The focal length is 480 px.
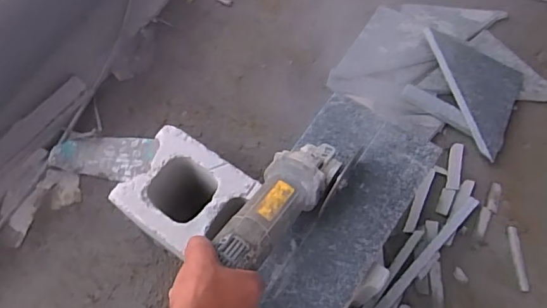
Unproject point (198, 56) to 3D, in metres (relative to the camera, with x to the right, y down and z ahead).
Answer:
(-0.154, -0.201, 0.991)

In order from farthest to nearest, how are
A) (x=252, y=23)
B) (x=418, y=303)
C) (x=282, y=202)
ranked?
(x=252, y=23), (x=418, y=303), (x=282, y=202)

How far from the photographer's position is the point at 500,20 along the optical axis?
3.256 feet

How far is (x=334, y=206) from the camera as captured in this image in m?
0.650

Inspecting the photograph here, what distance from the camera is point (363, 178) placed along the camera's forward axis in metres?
0.662

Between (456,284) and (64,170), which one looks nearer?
(456,284)

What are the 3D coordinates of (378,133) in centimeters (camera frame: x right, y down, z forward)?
(15.0, -2.9, 68.6)

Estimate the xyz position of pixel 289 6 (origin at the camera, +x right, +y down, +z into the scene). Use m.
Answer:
(0.033, -0.313, 1.026)

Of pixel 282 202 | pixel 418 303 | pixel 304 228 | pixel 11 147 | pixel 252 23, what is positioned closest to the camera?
pixel 282 202

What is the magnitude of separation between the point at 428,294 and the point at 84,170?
0.650 metres

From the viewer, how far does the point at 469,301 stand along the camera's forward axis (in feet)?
2.624

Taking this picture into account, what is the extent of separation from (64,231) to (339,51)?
0.620 meters

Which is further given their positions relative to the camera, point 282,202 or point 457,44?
point 457,44

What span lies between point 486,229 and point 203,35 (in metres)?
0.664

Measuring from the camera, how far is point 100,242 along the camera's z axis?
846 millimetres

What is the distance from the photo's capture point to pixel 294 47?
3.223 feet

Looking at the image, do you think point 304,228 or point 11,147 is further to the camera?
point 11,147

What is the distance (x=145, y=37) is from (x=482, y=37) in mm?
688

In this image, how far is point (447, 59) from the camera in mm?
906

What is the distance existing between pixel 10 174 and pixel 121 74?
0.281m

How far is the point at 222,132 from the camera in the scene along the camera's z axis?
0.931 m

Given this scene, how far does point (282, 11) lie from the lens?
1.022 m

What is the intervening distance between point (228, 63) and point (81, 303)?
0.521 meters
